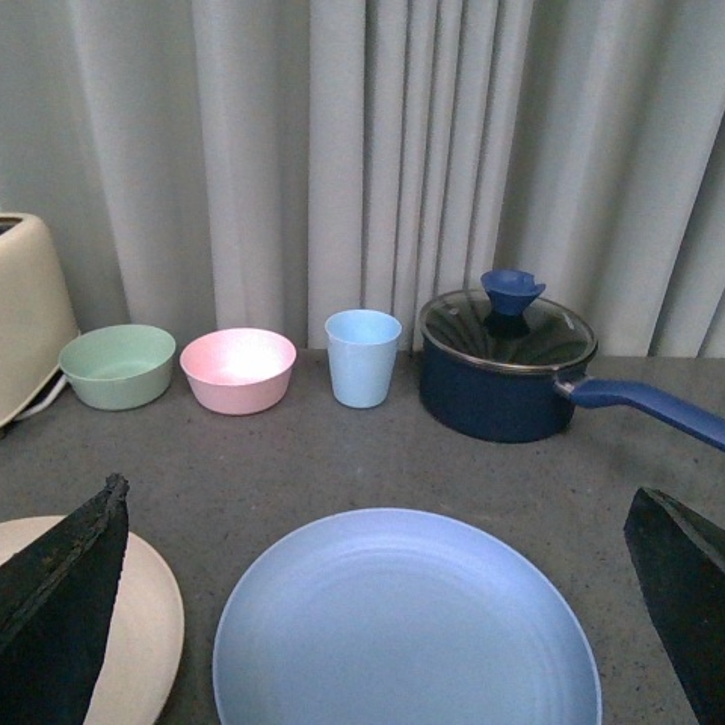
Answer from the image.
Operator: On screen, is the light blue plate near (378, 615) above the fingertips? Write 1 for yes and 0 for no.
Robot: 0
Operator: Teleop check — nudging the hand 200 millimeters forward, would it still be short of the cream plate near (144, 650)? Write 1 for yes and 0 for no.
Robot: 0
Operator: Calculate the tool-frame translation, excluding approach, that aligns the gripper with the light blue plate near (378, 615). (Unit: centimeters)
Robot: 2.8 centimeters right; 27.1 centimeters down
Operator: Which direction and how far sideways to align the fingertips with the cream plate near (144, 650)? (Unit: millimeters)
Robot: 118 millimeters left
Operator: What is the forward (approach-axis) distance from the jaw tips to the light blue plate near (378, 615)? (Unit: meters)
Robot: about 0.187 meters
